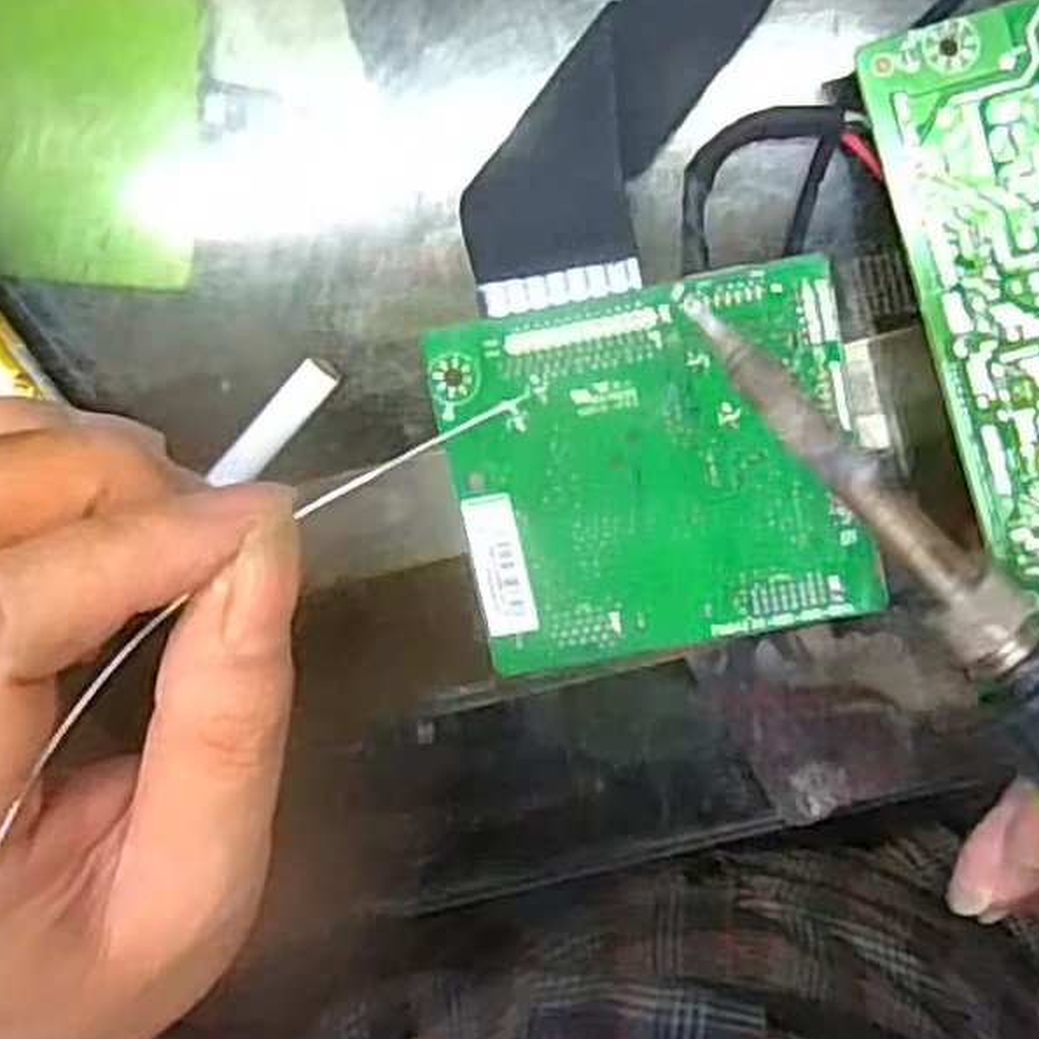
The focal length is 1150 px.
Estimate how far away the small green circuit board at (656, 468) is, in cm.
22.3
